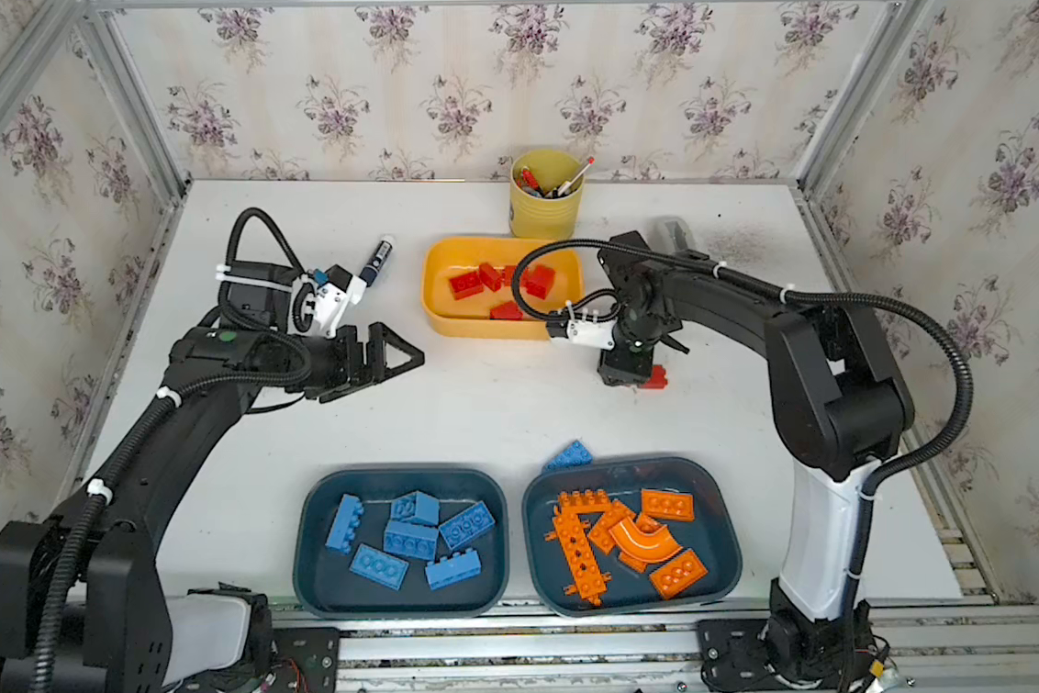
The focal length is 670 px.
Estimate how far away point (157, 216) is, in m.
1.224
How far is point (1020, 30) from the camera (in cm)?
83.9
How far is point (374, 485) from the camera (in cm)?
84.7
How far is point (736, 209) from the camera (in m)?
1.229
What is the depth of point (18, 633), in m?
0.405
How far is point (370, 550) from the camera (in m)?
0.815
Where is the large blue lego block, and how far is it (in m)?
(470, 522), 0.830 m
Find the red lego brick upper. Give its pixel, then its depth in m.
(464, 286), 1.063 m
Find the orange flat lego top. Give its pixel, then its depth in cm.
(671, 580), 79.5 cm
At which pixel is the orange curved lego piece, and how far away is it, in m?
(635, 542), 0.809 m
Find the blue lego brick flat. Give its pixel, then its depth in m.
(350, 511), 0.822 m
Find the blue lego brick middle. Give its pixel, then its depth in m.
(462, 566), 0.784 m
